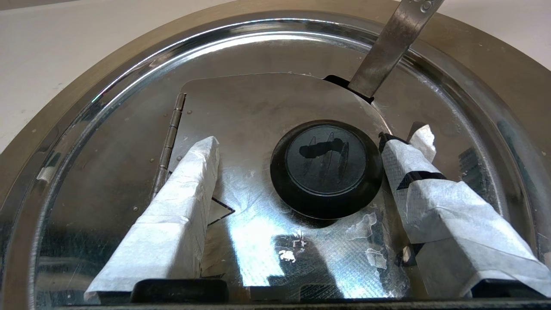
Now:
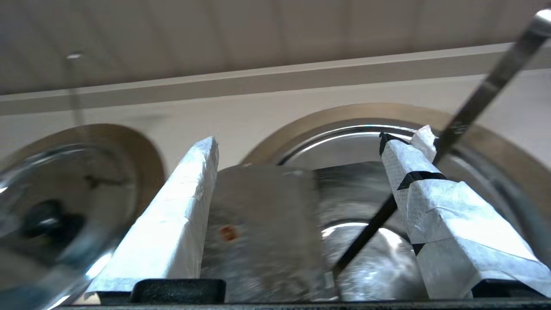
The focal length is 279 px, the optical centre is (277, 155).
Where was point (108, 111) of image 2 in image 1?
out of view
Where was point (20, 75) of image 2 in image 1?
out of view
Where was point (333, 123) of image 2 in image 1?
[190, 33]
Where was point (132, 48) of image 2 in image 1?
out of view
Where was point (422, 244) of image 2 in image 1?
on the gripper
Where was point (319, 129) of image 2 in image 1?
[167, 43]
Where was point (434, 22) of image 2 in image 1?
out of view
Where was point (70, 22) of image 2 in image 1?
out of view
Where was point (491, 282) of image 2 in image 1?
on the gripper
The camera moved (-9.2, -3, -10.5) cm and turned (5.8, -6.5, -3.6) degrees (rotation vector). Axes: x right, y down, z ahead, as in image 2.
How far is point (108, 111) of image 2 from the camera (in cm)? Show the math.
Same point in image 1: out of view, so can't triangulate
Depth: about 42.2 cm
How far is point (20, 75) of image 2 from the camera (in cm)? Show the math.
Same point in image 1: out of view, so can't triangulate
Depth: about 45.9 cm
